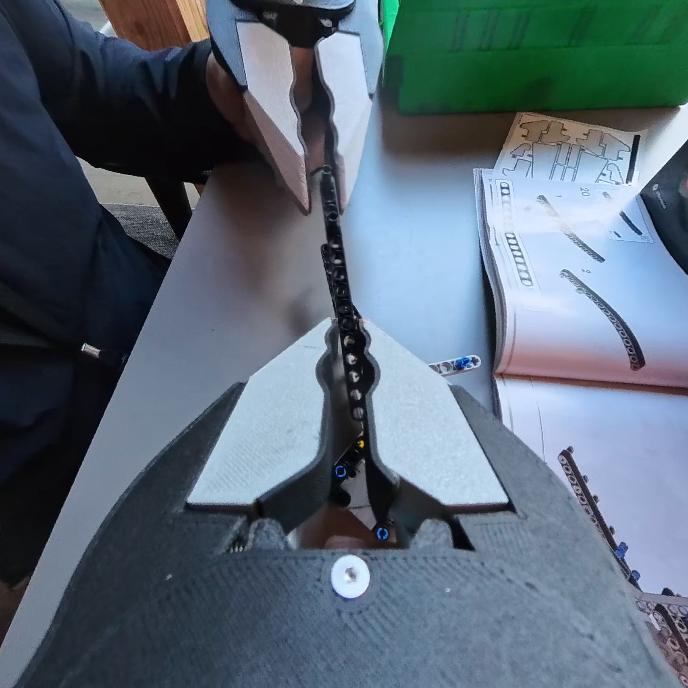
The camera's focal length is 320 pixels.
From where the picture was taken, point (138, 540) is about 5.7 centimetres away.
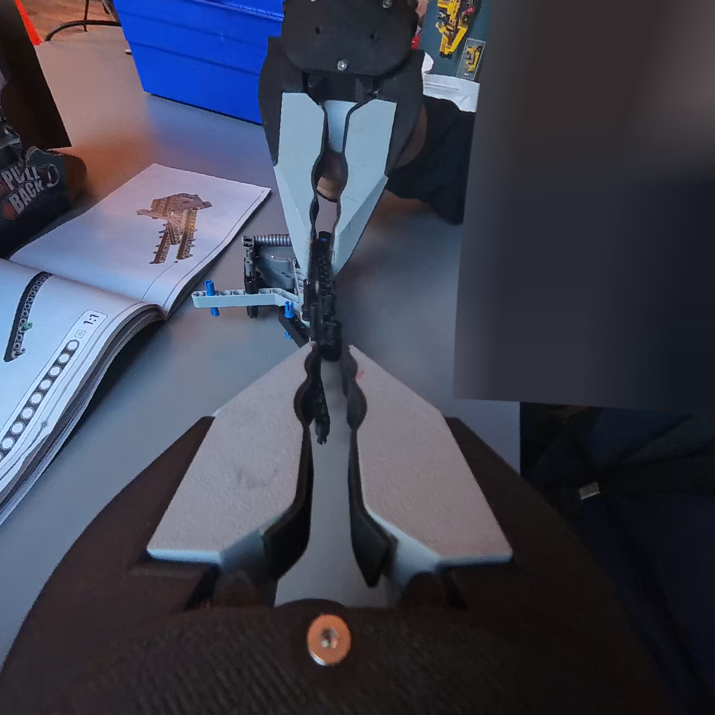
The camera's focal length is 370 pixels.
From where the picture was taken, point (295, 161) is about 21.2 centimetres away.
